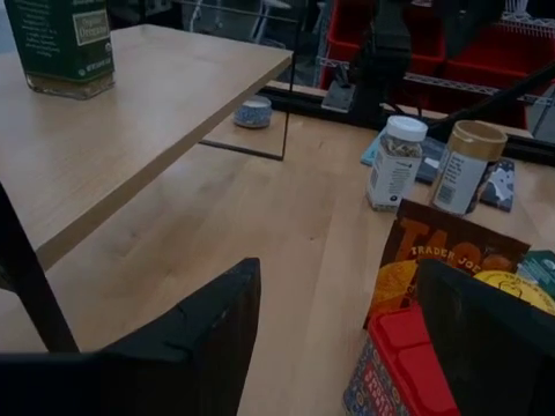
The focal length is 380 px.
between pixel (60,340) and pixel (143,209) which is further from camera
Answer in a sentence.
For pixel (60,340) versus pixel (143,209), the deeper object is pixel (143,209).

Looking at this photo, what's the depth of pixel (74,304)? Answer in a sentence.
By my estimate, pixel (74,304) is 0.300 m from the camera.

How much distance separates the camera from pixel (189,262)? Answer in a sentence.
Seen from the camera, pixel (189,262) lies at a depth of 0.349 m.

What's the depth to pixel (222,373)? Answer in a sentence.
Relative to the camera, pixel (222,373) sits at a depth of 0.073 m.

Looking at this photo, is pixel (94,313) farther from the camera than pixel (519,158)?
No.

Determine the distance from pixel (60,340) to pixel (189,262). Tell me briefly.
Straight-line distance, pixel (60,340) to pixel (189,262): 0.191 m.

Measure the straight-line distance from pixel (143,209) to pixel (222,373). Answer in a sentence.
Going straight from pixel (143,209) to pixel (222,373) covers 0.362 m.

